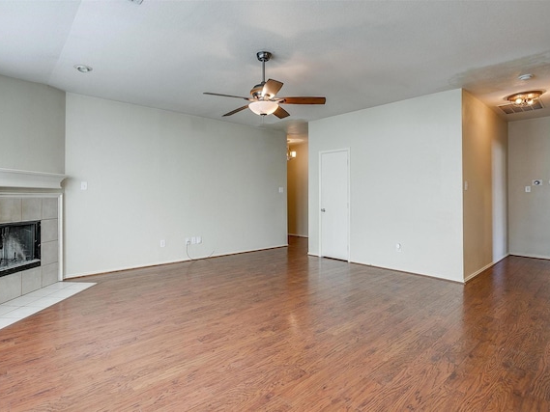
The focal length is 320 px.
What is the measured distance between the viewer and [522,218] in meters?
6.44

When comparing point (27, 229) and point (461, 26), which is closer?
point (461, 26)

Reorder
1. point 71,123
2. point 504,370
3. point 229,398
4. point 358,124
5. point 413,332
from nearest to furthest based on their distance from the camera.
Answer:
1. point 229,398
2. point 504,370
3. point 413,332
4. point 71,123
5. point 358,124

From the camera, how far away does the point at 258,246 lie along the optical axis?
22.9 feet

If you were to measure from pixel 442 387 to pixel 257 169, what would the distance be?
5509mm

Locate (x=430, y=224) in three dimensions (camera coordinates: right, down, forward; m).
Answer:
(2.29, 0.27, 4.75)

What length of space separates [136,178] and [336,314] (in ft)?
12.5

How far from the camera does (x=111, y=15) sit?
2.59 m

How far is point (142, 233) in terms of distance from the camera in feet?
17.2

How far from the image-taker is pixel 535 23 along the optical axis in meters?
2.78

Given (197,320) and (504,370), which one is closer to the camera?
(504,370)

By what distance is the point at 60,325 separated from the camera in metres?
2.88

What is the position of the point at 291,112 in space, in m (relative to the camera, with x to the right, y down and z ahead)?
(0.28, -1.64, 5.57)

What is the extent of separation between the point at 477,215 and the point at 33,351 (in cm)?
569

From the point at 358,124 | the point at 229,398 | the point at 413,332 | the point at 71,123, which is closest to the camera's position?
the point at 229,398

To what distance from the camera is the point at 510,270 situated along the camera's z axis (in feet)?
17.1

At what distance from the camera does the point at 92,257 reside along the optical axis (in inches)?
186

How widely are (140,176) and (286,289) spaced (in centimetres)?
306

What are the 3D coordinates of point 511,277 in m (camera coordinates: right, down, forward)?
(3.48, 1.05, 4.77)

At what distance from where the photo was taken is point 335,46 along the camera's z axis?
3.15 m

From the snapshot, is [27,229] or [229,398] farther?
[27,229]

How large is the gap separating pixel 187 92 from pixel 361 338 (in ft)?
12.6

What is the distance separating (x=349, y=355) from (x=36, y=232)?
4.10 m
